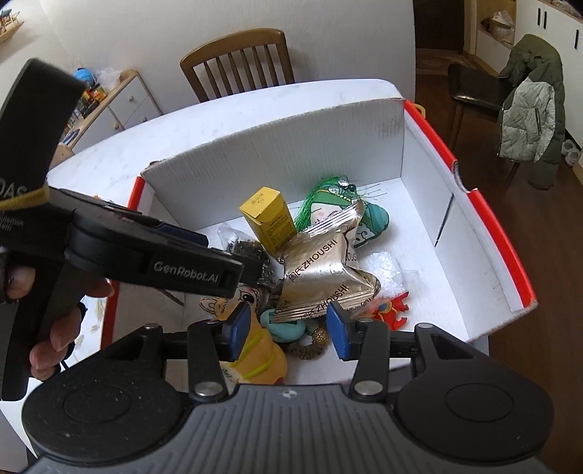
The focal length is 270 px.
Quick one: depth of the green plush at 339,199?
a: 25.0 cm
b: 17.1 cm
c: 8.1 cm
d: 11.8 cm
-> a: 25.0 cm
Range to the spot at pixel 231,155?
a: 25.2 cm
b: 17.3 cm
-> a: 25.2 cm
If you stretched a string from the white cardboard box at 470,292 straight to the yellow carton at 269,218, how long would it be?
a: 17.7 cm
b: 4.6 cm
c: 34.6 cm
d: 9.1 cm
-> a: 17.7 cm
